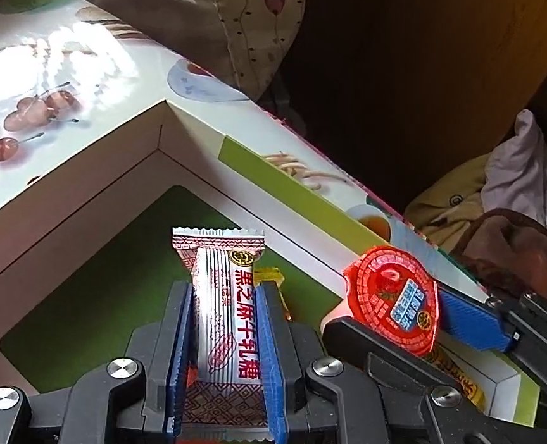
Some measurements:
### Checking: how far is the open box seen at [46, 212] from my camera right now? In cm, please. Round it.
The depth is 14 cm.

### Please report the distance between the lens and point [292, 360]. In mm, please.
Depth: 86 mm.

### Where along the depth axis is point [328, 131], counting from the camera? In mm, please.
Looks like 980 mm.

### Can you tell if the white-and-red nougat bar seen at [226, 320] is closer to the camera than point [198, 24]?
yes

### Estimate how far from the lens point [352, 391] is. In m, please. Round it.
Maybe 0.08 m.

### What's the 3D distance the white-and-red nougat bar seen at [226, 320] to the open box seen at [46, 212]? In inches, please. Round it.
Roughly 4 in.

